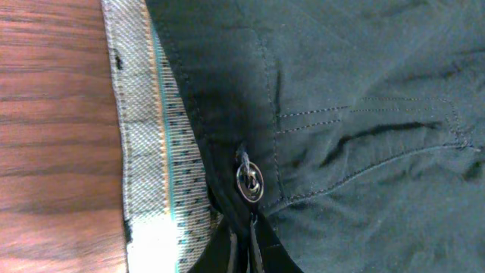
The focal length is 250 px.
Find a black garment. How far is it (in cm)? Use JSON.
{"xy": [339, 83], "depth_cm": 15.1}
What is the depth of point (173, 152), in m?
0.12
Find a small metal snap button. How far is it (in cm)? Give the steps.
Location: (248, 177)
Opposite edges: (247, 167), (254, 202)
Apparent size = √((254 - 247)² + (202 - 167)²) = 36 px
True size ≈ 1.8 cm
Distance = focal length × true size / apparent size = 250 × 1.8 / 36 = 12.5 cm
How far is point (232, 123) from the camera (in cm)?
12.6
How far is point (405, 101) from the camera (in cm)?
17.3
